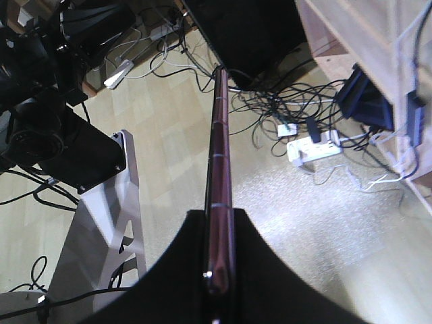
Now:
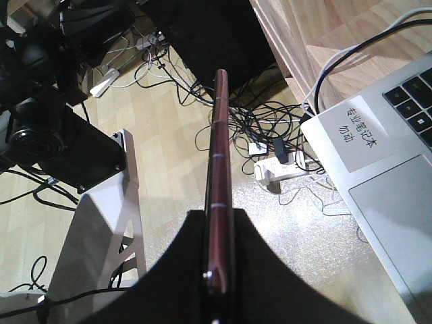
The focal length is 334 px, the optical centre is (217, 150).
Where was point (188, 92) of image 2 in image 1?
[209, 79]
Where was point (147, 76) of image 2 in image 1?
[163, 66]
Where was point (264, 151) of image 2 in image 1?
[294, 132]
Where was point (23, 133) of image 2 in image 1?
moved
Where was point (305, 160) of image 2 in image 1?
[339, 138]
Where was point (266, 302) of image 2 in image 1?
on the gripper
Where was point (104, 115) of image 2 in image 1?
[121, 106]
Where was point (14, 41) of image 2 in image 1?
moved
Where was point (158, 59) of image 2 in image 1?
[174, 47]
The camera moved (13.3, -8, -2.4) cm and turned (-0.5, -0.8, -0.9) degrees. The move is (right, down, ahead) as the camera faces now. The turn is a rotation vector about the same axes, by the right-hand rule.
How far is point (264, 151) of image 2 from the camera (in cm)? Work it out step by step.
Same point in image 1: (294, 132)
Lens distortion: small
Corrected for the turn = (294, 132) rotated by (0.5, 0.8, 0.9) degrees = (299, 130)
Disparity in x = 299 - 264 = 35 px
Pixels from centre = 299 - 217 = 82 px
Depth = (focal length · move right - pixels from centre · move ahead) / disparity = (334 · 13.3 - 82 · (-2.4)) / 35 = (4442.2 - (-196.8)) / 35 = 4639 / 35 = 132.5 cm
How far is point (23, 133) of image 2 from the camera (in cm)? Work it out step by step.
Same point in image 1: it moved, so can't triangulate
Depth by eye ≈ 40.7 cm
